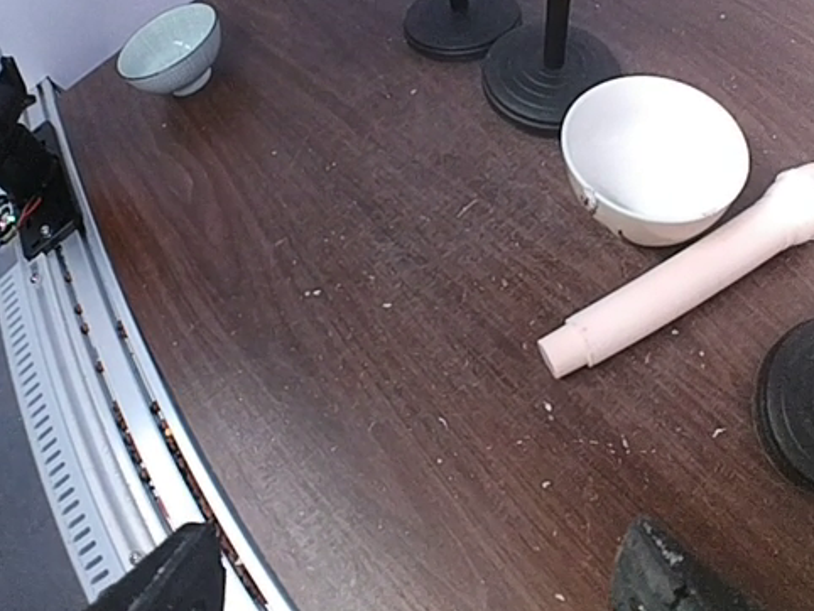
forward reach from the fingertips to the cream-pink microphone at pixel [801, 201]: 0.222 m
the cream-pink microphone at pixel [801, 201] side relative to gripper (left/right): right
